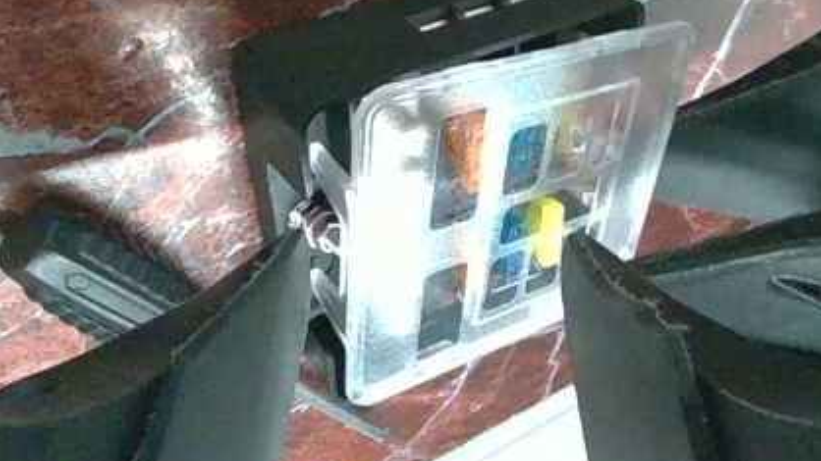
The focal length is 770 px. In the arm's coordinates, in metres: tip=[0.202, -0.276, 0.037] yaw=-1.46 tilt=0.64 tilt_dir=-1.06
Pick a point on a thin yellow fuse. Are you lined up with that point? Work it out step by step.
Thin yellow fuse: pixel (547, 212)
Going straight down, the gripper lands at: (392, 225)
Error right in the picture ≈ 0.041 m
Error up in the picture ≈ -0.017 m
Picture right, in the arm's axes = (cos(yaw), sin(yaw)) = (cos(-1.46), sin(-1.46)) = (0.111, -0.994)
Picture up, in the arm's axes = (-sin(yaw), cos(yaw)) = (0.994, 0.111)
Move = error right × picture right + error up × picture up = 0.041 × (0.111, -0.994) + (-0.017) × (0.994, 0.111) = (-0.012, -0.043) m
Target = tip + move = (0.202, -0.276) + (-0.012, -0.043) = (0.190, -0.319) m
Distance to move = √((-0.012)² + (-0.043)²) = 0.045 m
Lined up (within 0.02 m)? 0.045 ≥ 0.02, so no
